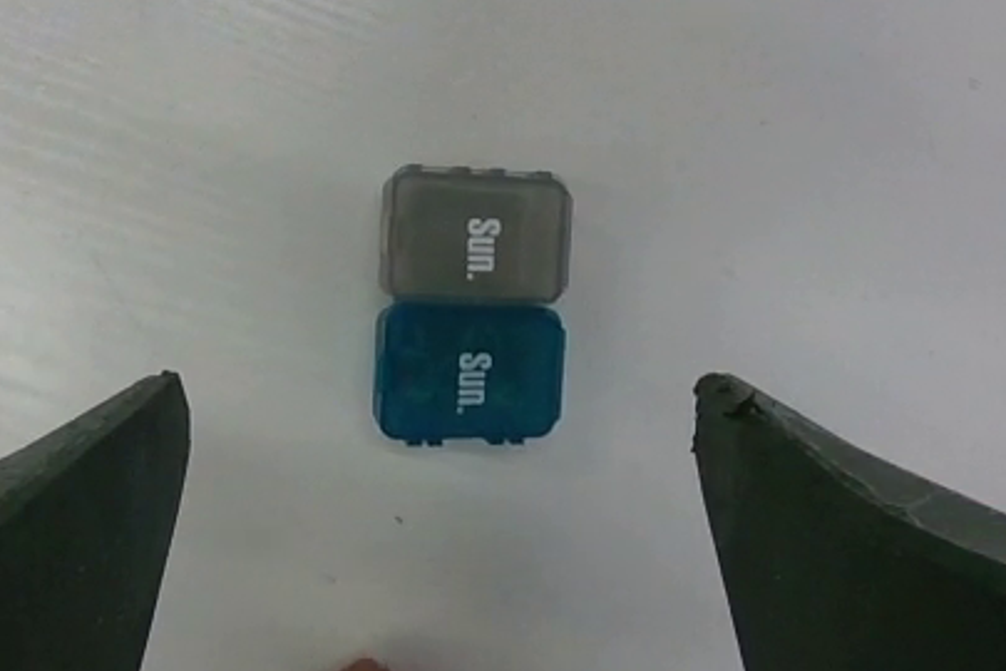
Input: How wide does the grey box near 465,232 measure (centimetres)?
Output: About 2.7 cm, judging by the image.
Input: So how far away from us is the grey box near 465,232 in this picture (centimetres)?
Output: Roughly 20.0 cm.
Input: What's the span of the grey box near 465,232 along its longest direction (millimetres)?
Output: Probably 40 mm.
